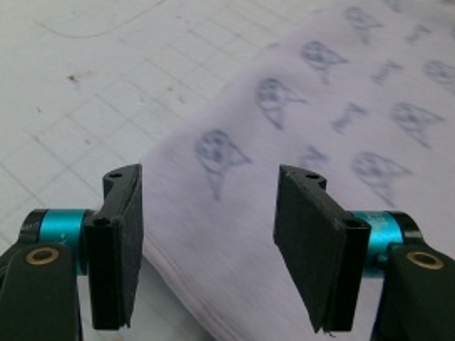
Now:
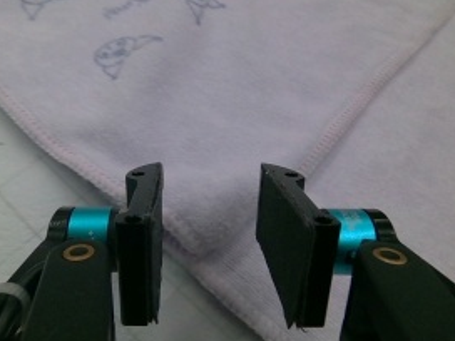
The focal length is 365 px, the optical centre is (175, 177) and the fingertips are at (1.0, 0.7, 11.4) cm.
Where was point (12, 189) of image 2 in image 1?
out of view
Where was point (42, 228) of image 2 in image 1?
[1, 223]
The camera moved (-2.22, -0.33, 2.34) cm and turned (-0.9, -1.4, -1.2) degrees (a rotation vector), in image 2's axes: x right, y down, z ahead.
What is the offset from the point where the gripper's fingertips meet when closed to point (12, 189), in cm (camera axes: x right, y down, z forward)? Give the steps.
Match in image 1: out of view, so can't triangulate
Depth by eye ≈ 13.0 cm
Right of the camera = (x - centre x) * depth / focal length = (12 - 175) * 13.0 / 365 = -5.8 cm
Down from the camera = (y - centre y) * depth / focal length = (189 - 177) * 13.0 / 365 = 0.4 cm
From the fingertips = (right, down, depth) - fingertips = (-5.8, 0.4, 13.0) - (1.0, 0.7, 11.4) = (-6.8, -0.3, 1.6) cm
Between the fingers? no
